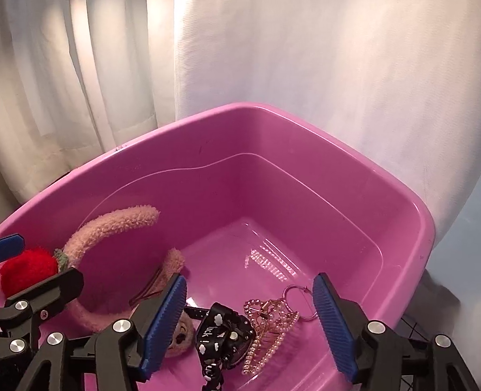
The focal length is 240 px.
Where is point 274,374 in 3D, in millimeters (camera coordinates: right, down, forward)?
(37, 205, 223)

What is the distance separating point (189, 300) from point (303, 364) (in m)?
0.17

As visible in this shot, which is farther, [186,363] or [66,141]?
[66,141]

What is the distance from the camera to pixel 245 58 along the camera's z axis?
0.26 metres

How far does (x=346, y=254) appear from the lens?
24.8cm

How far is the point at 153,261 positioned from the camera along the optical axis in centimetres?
29.6

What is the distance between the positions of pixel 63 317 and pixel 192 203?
21.3 cm

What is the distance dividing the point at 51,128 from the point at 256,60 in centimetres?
45.9

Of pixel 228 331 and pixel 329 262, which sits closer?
pixel 228 331

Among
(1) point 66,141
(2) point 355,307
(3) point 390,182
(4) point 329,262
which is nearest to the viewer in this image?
(2) point 355,307

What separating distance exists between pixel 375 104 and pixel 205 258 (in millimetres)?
284

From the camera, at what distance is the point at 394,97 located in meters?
0.16

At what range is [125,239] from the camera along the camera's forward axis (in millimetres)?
249

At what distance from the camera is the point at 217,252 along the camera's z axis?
342 mm

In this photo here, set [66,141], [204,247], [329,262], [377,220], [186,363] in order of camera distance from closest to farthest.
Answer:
[377,220] → [186,363] → [329,262] → [204,247] → [66,141]

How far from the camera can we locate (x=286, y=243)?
0.33m

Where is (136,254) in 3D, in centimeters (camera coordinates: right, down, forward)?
(-12.8, 7.1, 27.5)

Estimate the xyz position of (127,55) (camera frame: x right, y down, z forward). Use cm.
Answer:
(-22.2, -28.1, 38.7)

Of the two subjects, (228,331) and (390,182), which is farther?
(228,331)

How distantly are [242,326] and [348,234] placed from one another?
0.481 feet

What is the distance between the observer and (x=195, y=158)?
0.886 ft

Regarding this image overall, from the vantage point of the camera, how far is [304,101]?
0.28 m

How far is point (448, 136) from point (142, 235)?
0.31 m
